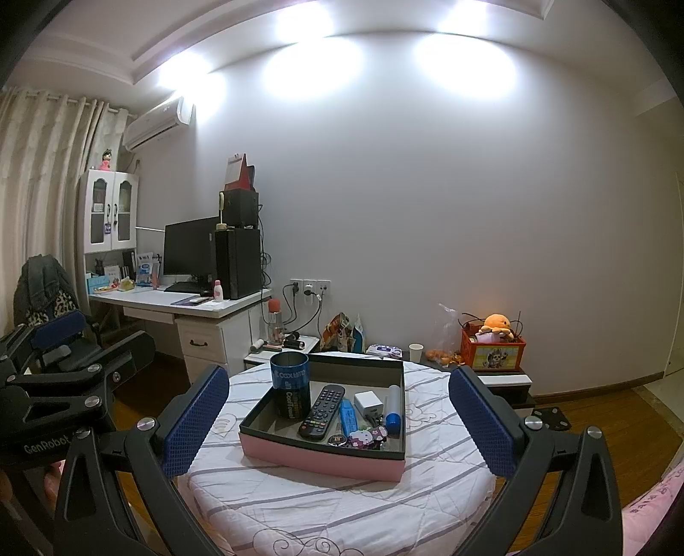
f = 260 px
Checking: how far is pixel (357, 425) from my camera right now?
Relative to the camera, pixel (357, 425) sits at a depth of 16.0 inches.
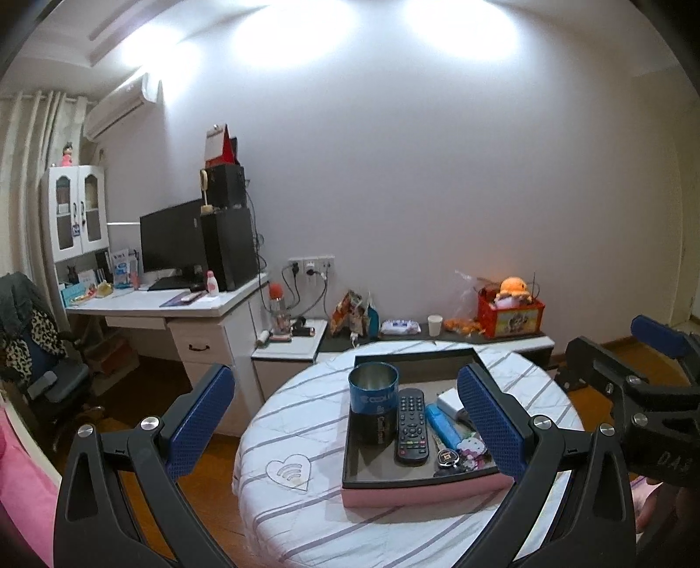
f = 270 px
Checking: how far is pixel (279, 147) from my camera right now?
Relative to the camera, pixel (279, 147) sits at a depth of 48.1 inches.
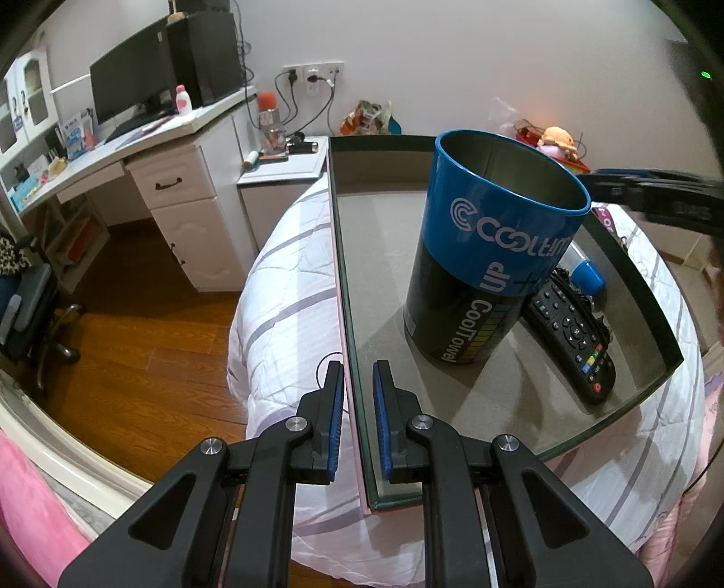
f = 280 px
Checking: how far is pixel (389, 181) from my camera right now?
Relative to the camera, pixel (389, 181) sits at a depth of 10.5 inches.
